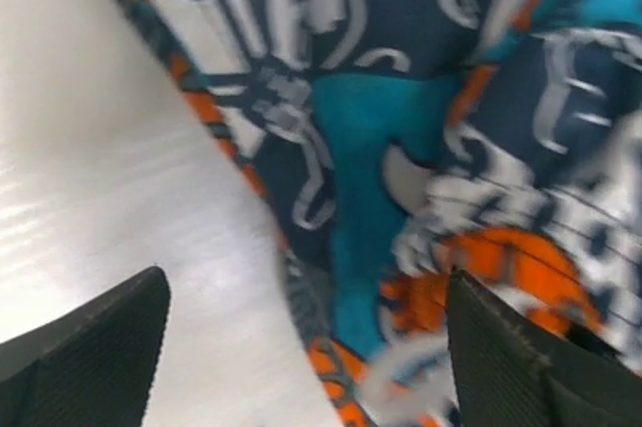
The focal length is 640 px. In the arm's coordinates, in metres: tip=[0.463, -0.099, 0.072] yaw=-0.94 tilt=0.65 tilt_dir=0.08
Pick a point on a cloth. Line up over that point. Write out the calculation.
Cloth: at (513, 51)
Where the gripper would land: (240, 192)
Gap right in the picture: about 0.058 m
Gap up in the picture: about 0.047 m
Picture right, in the arm's axes = (cos(yaw), sin(yaw)) = (cos(-0.94), sin(-0.94)) = (0.590, -0.808)
Picture up, in the arm's axes = (-sin(yaw), cos(yaw)) = (0.808, 0.590)
Move = gap right * picture right + gap up * picture up = 0.058 * (0.590, -0.808) + 0.047 * (0.808, 0.590) = (0.072, -0.019) m
Goal = tip + move = (0.463, -0.099) + (0.072, -0.019) = (0.535, -0.118) m
Length of the move = sqrt(0.072^2 + (-0.019)^2) = 0.074 m
Already lined up (within 0.02 m)? 0.074 >= 0.02, so no
